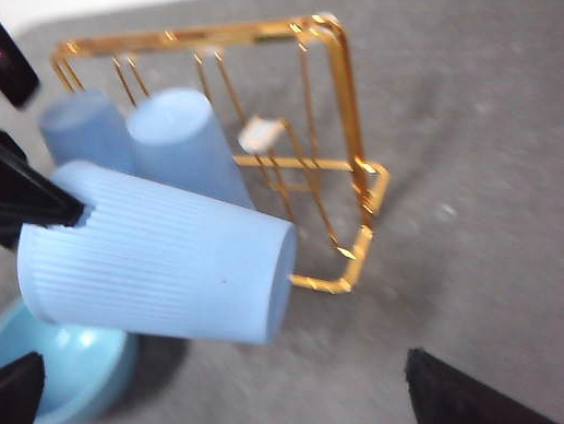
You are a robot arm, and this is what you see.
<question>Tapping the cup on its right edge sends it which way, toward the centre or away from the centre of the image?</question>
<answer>Away from the centre</answer>
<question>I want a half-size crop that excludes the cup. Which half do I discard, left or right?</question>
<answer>Left</answer>
